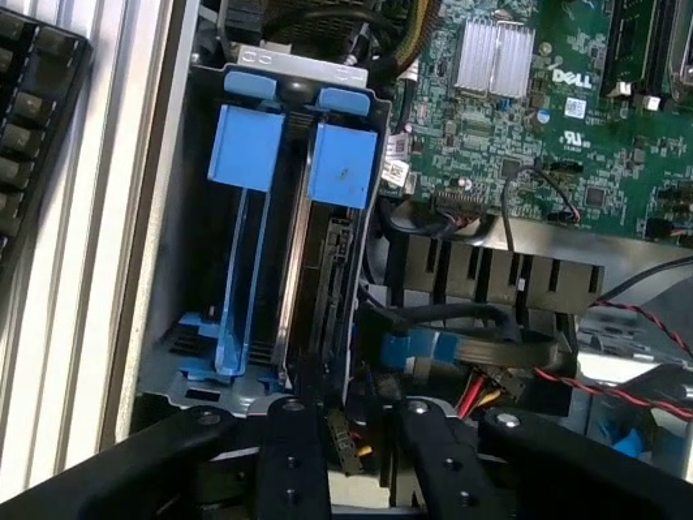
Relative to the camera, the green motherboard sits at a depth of 33 cm.
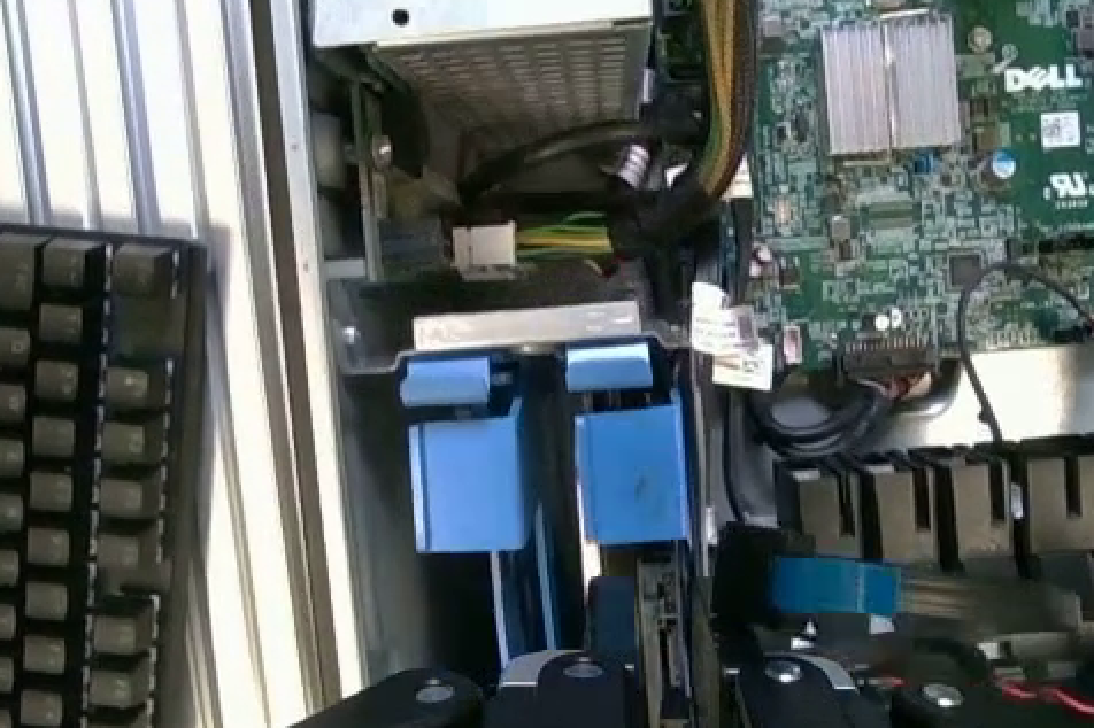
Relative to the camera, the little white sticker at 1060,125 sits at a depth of 31 cm.
